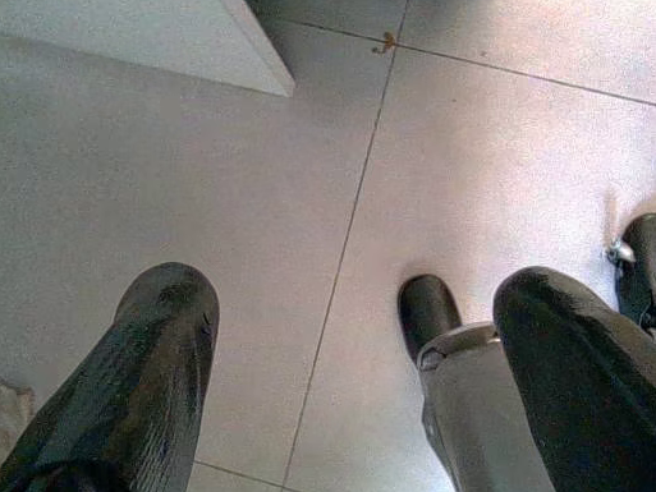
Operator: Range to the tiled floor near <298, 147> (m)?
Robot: 0.620 m.
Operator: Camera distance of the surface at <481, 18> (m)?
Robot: 0.591 m.
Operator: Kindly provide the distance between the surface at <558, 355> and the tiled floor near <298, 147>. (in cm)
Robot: 56.0 cm.
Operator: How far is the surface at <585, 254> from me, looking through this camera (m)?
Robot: 0.600 m.
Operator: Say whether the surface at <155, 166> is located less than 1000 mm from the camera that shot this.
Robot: Yes.
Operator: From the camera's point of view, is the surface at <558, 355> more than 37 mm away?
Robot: Yes.
